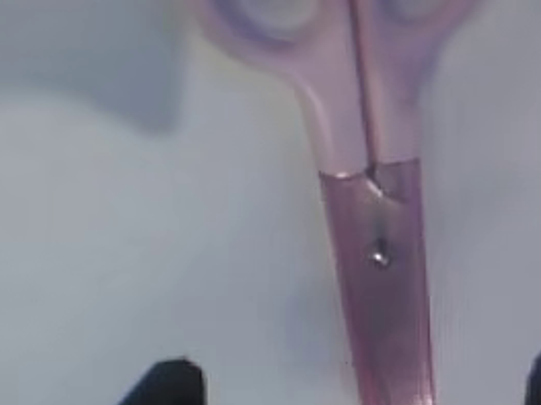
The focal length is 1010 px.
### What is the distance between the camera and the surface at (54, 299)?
18.2 centimetres, roughly.

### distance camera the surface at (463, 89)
I'd say 18.2 centimetres.

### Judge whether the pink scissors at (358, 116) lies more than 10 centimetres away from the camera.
Yes

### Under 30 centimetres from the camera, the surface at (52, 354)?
Yes

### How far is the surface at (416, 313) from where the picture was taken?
The camera is 19.4 centimetres from the surface at (416, 313).

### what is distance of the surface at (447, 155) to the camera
18.6 centimetres or so.

